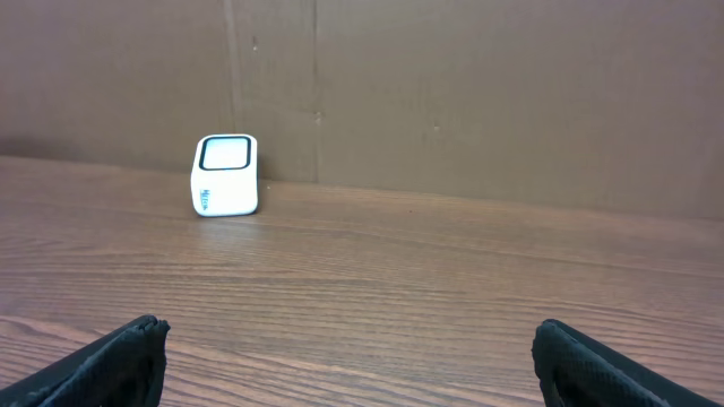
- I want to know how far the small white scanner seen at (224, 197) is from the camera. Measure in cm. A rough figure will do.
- About 52 centimetres.
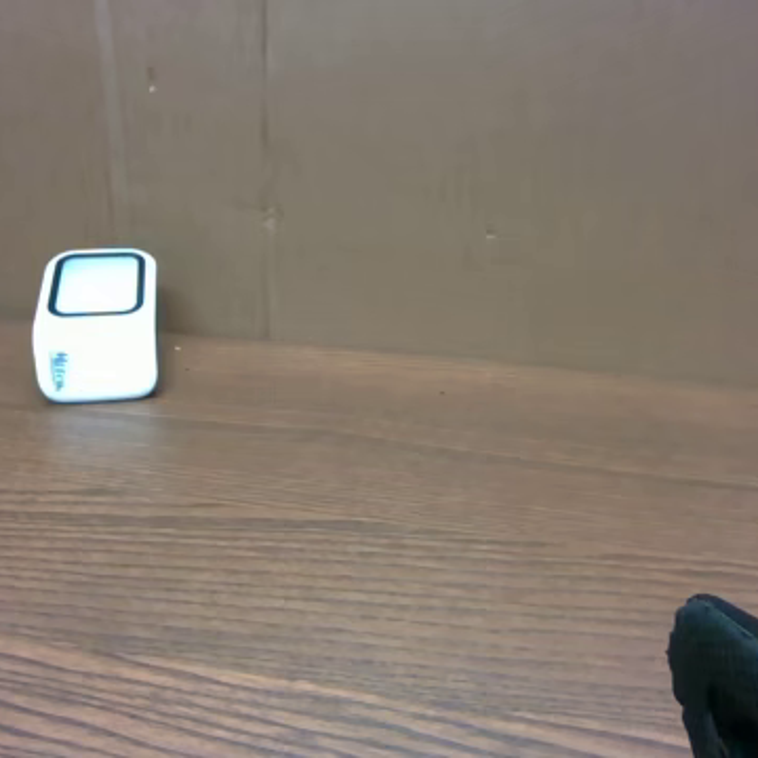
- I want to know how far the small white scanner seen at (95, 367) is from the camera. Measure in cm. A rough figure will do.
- About 52 centimetres.
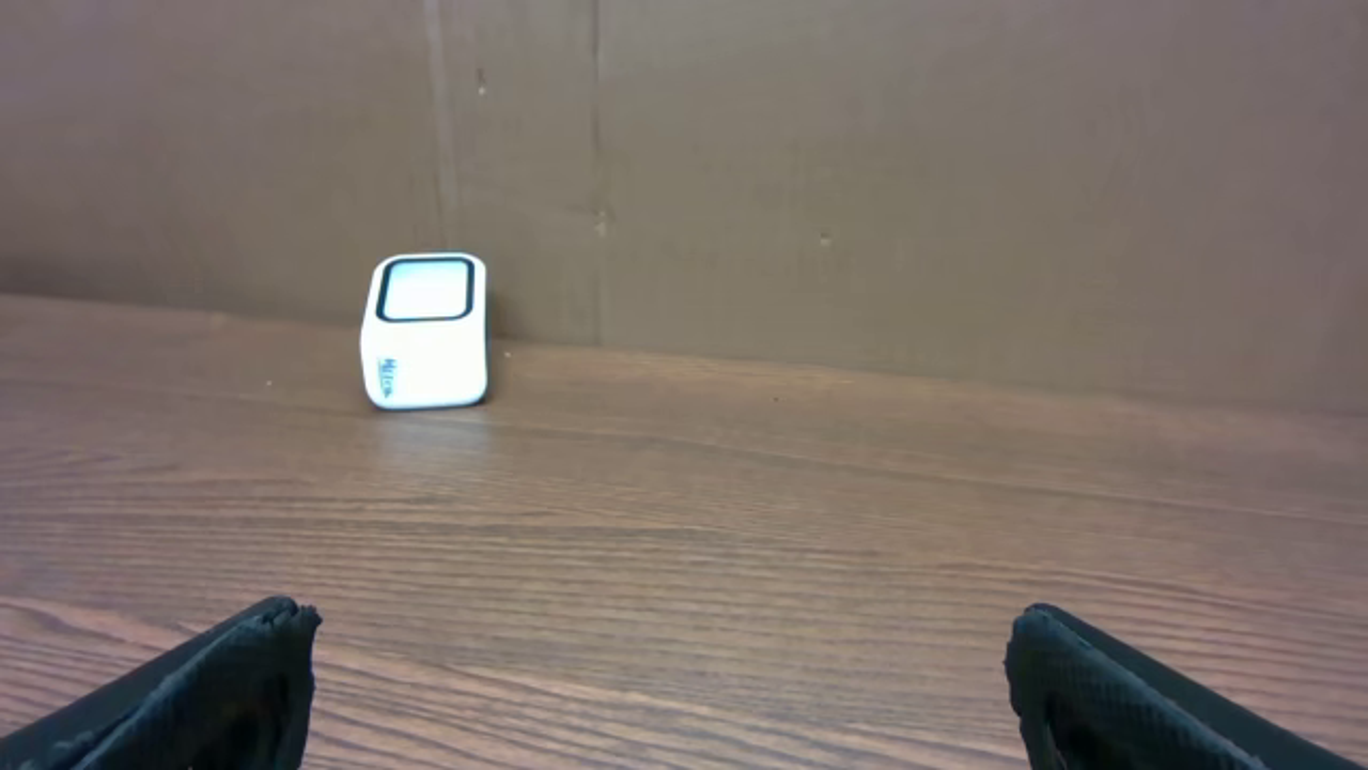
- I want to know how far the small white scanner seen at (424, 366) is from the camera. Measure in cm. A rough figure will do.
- About 51 centimetres.
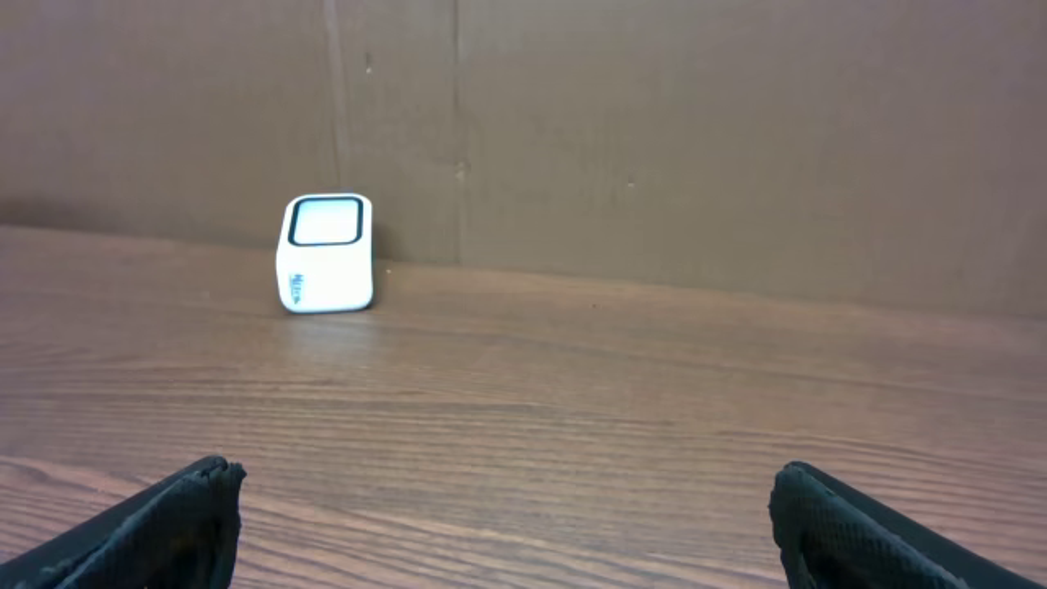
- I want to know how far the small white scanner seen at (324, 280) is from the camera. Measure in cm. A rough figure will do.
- About 51 centimetres.
